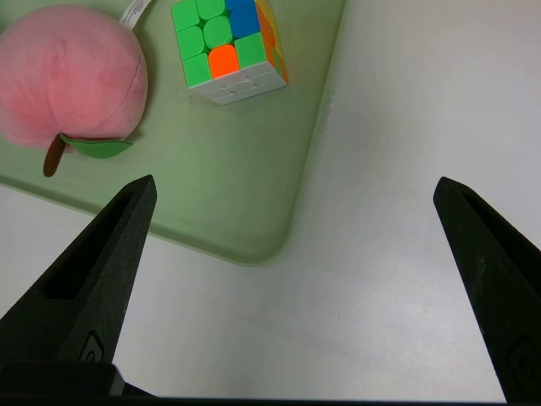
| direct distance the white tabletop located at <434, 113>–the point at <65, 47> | 24.4 cm |
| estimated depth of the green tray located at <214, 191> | 28.9 cm |
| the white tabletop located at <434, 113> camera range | 24.7 cm |
